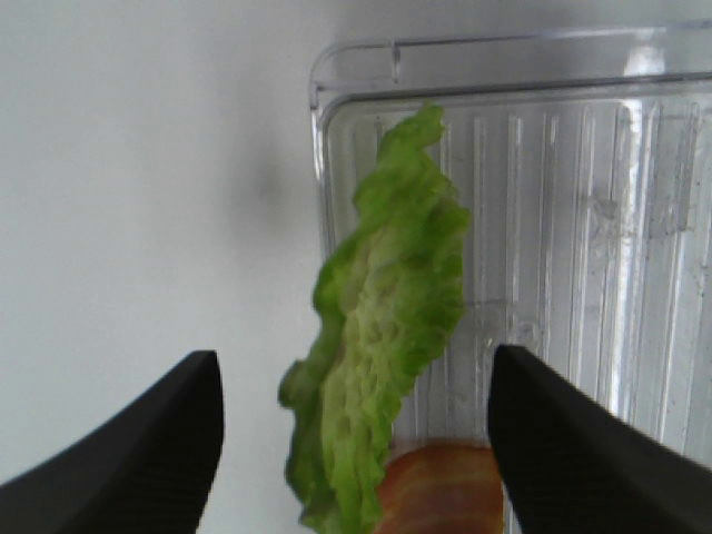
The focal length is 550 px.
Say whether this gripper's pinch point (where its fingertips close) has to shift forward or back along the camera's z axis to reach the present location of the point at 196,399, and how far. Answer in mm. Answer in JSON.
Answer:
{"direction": "back", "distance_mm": 20}

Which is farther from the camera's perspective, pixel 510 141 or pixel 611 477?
pixel 510 141

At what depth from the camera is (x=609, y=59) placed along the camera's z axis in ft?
0.572

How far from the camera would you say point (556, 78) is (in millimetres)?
175

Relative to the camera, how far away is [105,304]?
0.627 feet

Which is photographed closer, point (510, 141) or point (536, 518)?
point (536, 518)

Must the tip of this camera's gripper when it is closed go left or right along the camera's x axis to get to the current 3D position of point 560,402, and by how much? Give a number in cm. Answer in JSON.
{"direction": "right", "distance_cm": 3.4}

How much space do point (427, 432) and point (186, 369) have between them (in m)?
0.127

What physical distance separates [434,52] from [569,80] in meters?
0.044

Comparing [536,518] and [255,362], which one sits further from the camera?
[255,362]

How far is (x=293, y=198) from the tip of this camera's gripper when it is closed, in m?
0.080

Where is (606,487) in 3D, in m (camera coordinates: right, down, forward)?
(0.033, 0.032, 0.072)

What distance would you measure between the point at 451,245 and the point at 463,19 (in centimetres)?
7.1

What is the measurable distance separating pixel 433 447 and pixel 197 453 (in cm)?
12.6

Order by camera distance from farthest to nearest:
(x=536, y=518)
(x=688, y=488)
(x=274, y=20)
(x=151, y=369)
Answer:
1. (x=151, y=369)
2. (x=274, y=20)
3. (x=536, y=518)
4. (x=688, y=488)

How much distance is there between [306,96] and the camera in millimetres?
175

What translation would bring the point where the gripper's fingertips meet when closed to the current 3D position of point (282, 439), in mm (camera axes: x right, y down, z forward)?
(-27, 42, 86)

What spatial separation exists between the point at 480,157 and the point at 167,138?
0.102m

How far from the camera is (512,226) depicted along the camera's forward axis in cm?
18.8

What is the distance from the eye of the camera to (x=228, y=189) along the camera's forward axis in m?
0.182

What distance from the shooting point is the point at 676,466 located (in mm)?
74

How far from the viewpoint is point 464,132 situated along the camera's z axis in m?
0.179

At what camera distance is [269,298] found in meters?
0.192

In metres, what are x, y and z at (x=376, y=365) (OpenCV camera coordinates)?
(0.007, 0.038, 0.172)

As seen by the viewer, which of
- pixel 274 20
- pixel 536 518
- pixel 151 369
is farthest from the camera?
pixel 151 369

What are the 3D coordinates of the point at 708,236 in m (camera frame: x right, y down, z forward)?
(0.119, -0.002, 0.187)

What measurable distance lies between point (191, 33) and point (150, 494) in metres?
0.135
